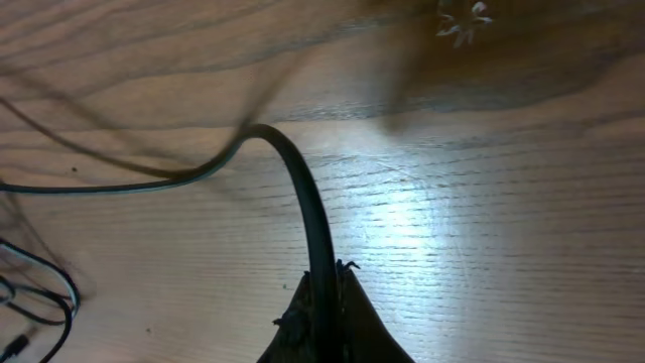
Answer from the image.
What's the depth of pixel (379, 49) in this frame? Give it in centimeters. 11.2 cm or so.
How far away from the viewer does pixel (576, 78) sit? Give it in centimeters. It's about 9.9 cm away.
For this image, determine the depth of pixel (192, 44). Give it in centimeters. The camera is 13.2 cm from pixel (192, 44).
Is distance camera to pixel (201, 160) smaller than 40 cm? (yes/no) Yes
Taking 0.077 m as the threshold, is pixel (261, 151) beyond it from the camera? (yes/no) Yes
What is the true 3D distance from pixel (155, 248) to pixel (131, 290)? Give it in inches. I'd say 2.6 in.
